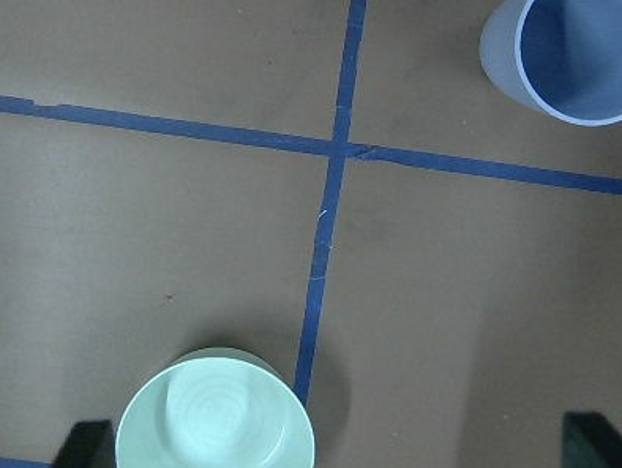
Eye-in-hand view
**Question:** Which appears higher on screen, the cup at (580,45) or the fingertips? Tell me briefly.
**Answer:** The cup at (580,45) is higher in the image.

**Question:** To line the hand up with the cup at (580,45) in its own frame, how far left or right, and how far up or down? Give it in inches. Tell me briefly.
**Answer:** You'd move 6.2 in to the right and 4.0 in up.

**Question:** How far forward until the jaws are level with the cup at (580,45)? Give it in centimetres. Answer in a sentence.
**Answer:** In the gripper's forward direction, the gap from the tips to the cup at (580,45) measures 27.4 cm.

